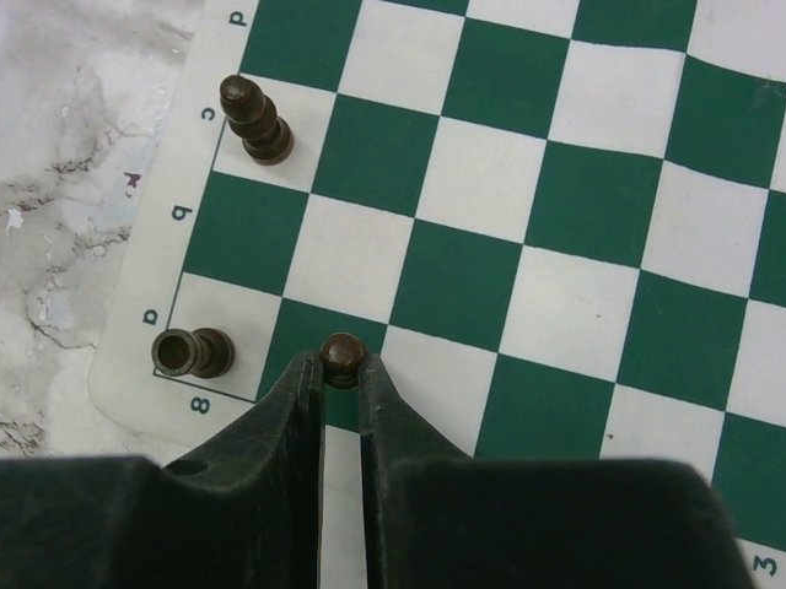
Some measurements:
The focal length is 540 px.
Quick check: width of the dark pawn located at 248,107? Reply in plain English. 0.015 meters or so.
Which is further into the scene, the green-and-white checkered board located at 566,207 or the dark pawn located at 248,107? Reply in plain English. The green-and-white checkered board is the more distant one.
